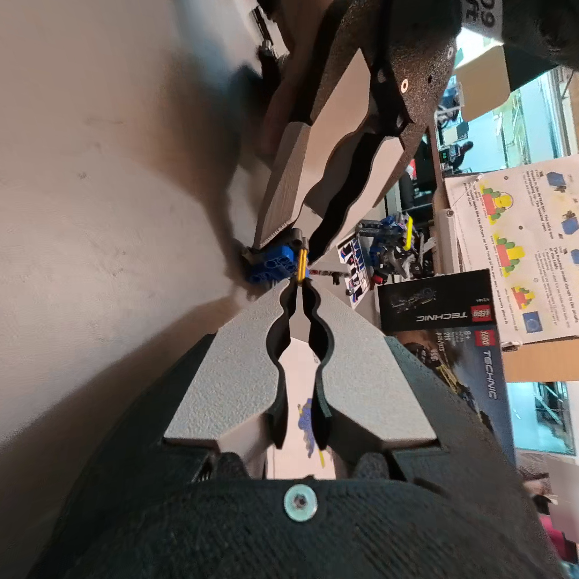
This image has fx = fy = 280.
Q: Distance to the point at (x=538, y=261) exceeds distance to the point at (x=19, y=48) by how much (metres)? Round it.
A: Around 0.33 m.
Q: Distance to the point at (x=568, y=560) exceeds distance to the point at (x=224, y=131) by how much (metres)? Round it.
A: Around 2.86 m.
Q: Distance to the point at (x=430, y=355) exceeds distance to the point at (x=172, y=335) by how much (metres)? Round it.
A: Around 0.23 m.
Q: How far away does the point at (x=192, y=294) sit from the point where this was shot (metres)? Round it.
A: Around 0.14 m.
